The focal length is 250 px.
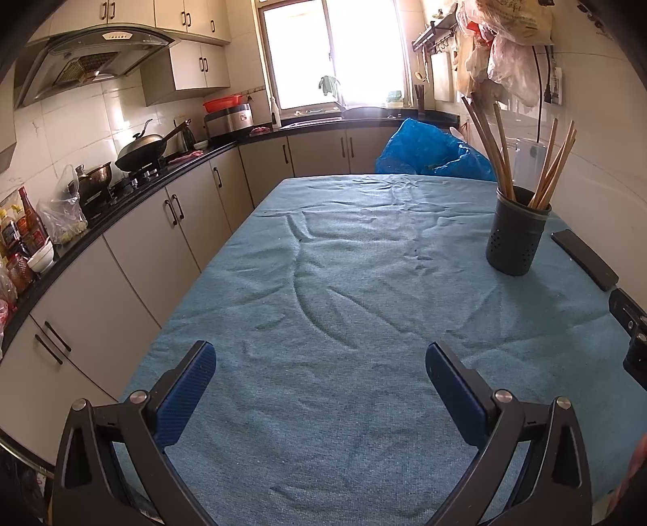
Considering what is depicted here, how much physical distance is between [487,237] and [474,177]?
388 mm

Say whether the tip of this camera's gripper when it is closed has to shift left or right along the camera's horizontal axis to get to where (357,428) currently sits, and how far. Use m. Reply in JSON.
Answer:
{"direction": "right", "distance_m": 0.028}

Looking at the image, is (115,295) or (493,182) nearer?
(493,182)

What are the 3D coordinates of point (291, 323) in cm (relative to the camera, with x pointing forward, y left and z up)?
(25.3, 3.1, -5.5)

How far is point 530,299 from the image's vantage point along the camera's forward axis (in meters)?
0.224

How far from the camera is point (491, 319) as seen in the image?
0.216 m

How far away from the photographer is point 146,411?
0.056 m

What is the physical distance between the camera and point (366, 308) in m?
0.259

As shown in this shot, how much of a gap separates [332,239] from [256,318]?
0.173m

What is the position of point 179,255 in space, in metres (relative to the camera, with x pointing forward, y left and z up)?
(1.028, 0.664, 0.072)

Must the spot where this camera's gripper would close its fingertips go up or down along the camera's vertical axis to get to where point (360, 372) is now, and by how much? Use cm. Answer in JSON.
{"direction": "down", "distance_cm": 5.3}

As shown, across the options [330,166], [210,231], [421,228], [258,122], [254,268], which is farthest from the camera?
[258,122]

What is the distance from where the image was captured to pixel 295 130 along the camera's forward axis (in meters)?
1.376

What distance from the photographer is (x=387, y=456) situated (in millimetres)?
137

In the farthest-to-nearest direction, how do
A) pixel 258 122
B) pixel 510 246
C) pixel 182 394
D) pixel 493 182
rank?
pixel 258 122, pixel 493 182, pixel 510 246, pixel 182 394

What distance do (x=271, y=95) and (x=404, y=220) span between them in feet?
6.489

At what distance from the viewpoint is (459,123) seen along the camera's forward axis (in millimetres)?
1131

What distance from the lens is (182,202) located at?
102.5 centimetres

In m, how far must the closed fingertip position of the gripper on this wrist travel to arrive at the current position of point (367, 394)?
0.092

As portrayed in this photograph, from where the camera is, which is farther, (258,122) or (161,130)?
(258,122)

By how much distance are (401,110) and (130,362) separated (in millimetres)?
2293

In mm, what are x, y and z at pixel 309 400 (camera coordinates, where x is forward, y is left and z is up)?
(183, 9, -106)

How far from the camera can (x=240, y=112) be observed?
1.341m

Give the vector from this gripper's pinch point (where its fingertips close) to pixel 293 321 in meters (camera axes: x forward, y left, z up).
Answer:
(0.125, 0.028, -0.018)

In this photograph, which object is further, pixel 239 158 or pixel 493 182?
pixel 239 158

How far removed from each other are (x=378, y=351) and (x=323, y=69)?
219.4 centimetres

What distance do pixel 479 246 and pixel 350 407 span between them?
296 millimetres
